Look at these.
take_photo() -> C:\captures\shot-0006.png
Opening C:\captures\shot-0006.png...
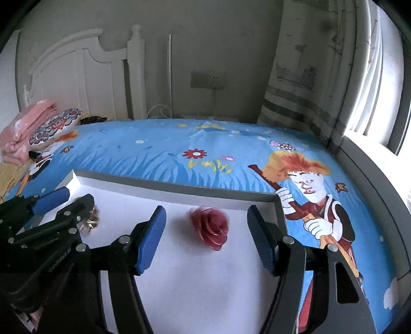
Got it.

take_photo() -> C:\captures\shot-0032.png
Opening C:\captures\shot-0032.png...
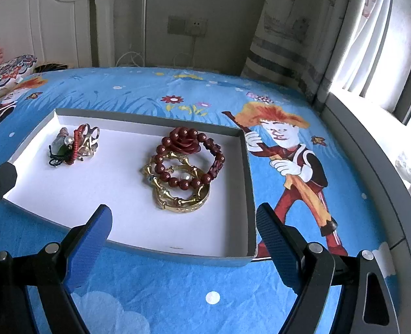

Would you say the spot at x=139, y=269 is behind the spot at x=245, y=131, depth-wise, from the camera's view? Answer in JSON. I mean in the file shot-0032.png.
{"result": false}
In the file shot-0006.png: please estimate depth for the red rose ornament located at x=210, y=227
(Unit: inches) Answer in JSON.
{"result_in": 5.6}
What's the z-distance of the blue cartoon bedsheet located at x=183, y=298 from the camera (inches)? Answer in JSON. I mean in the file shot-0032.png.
{"result_in": 5.8}
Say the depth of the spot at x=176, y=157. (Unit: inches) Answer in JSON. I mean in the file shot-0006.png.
{"result_in": 10.7}
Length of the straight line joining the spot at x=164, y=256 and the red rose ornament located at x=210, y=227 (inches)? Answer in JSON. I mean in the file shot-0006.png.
{"result_in": 2.2}
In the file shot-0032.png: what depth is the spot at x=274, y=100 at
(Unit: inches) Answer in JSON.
{"result_in": 17.1}
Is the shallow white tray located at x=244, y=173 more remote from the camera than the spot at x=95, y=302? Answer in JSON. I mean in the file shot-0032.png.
{"result": true}
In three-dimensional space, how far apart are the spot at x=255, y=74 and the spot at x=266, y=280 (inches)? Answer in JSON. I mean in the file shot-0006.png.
{"result_in": 34.2}
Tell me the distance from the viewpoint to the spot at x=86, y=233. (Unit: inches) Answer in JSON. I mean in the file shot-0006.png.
{"result_in": 5.4}
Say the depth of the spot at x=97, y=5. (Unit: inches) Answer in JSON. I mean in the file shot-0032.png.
{"result_in": 22.8}
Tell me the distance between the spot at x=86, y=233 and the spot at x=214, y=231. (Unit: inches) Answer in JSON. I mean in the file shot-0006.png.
{"result_in": 5.9}
